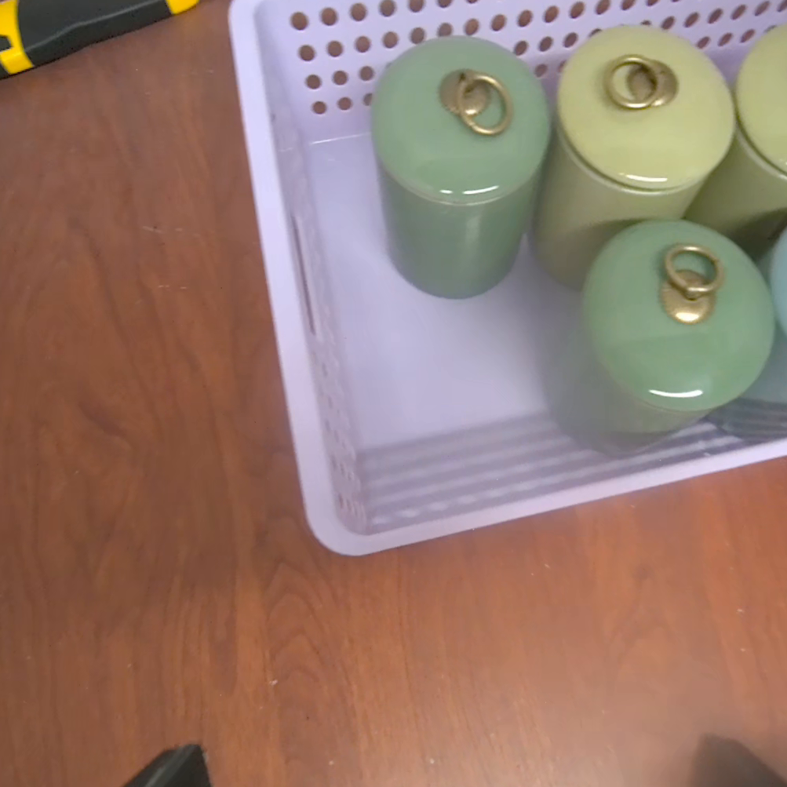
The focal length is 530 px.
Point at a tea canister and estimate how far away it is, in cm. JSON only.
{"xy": [641, 143], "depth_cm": 22.7}
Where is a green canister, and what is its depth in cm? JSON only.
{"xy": [458, 103], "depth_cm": 22.0}
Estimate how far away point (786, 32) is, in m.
0.244
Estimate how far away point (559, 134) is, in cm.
24.0
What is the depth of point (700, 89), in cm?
23.4
